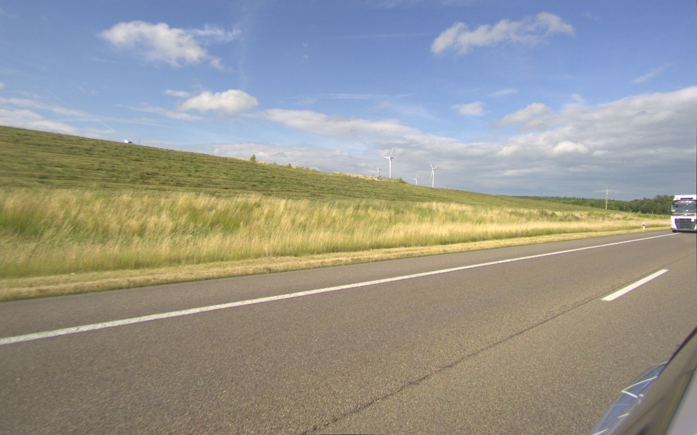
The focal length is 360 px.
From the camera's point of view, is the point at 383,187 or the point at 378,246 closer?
the point at 378,246

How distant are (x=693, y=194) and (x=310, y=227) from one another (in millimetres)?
42470

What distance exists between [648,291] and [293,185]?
43539 mm

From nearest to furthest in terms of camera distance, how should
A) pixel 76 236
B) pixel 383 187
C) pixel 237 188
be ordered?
pixel 76 236 → pixel 237 188 → pixel 383 187

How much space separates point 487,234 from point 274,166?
6104 centimetres

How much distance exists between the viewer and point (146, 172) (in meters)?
36.8

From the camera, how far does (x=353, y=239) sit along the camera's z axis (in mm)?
16185

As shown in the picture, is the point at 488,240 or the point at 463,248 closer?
the point at 463,248

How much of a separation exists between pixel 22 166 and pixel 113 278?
29358 millimetres

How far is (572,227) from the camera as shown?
3356 cm

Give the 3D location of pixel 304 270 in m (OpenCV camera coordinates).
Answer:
(-1.08, 1.51, 9.98)

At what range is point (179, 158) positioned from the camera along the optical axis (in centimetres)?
5479

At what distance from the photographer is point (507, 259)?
1227cm

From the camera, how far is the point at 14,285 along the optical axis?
774 cm

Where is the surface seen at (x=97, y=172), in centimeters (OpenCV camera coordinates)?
(-2229, -362, 3262)

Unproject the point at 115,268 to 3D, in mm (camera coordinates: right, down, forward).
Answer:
(-6426, 1477, 10127)

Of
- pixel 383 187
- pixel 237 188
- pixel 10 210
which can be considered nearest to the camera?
pixel 10 210

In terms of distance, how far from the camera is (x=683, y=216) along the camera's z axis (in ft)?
123

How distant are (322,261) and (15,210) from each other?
46.8 feet

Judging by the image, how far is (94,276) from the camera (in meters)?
8.77

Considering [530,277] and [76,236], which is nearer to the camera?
[530,277]

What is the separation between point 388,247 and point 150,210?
13.8 m

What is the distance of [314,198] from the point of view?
39.3m
